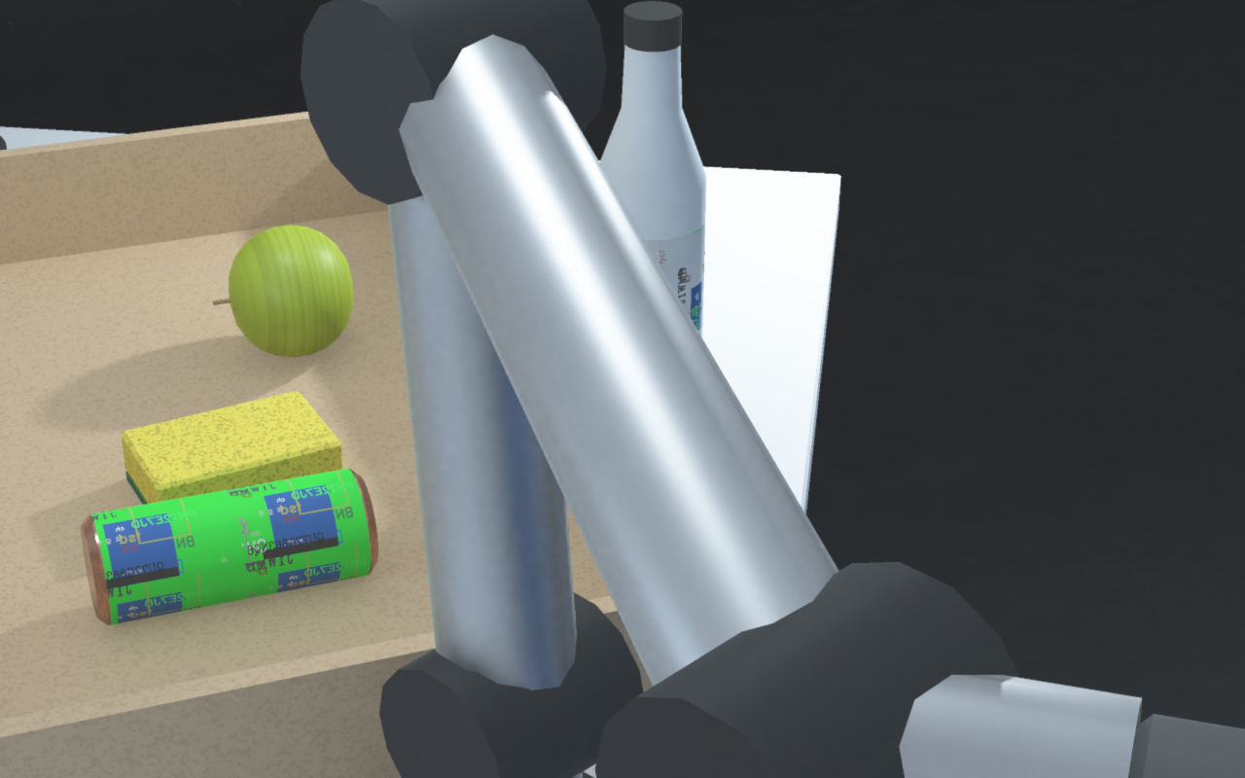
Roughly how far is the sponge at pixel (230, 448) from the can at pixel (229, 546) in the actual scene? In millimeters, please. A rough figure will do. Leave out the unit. 111
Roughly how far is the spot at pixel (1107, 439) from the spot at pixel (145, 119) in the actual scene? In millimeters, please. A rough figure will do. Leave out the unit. 1753
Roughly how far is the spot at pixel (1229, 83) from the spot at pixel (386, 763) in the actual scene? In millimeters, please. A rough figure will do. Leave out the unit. 3216
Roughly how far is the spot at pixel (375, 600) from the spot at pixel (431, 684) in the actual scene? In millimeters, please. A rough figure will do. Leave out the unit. 259
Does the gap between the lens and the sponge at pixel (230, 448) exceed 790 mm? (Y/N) Y
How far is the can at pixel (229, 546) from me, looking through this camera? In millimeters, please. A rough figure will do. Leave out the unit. 1025
